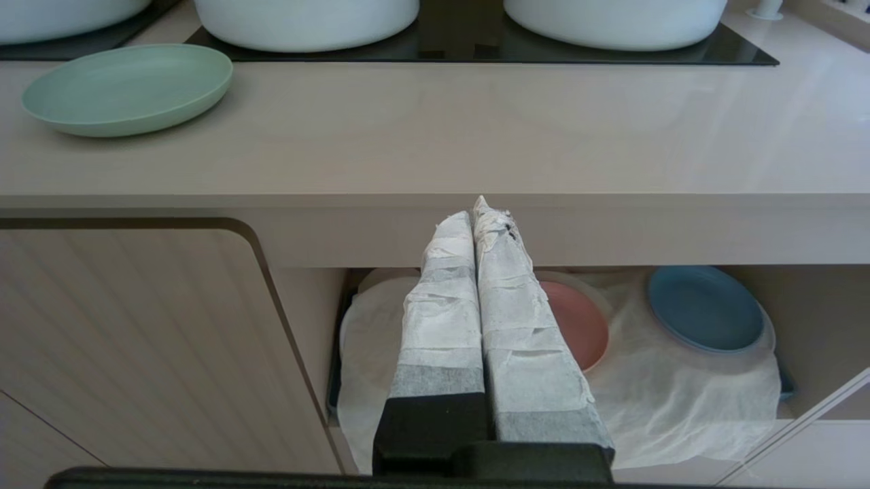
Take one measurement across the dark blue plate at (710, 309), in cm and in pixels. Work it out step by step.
True span ≈ 19.4 cm
Endpoints: (652, 309), (759, 309)
Span in the image = 759 − 652 = 107 px
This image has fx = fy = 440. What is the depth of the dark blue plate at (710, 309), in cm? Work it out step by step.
Distance from the camera = focal length × true span / span in the image = 440 × 19.4 / 107 = 79.8 cm
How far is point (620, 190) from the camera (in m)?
0.376
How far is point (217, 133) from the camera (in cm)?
42.9
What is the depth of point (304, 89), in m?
0.502
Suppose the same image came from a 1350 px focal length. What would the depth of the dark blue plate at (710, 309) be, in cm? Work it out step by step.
Distance from the camera = focal length × true span / span in the image = 1350 × 19.4 / 107 = 244.8 cm
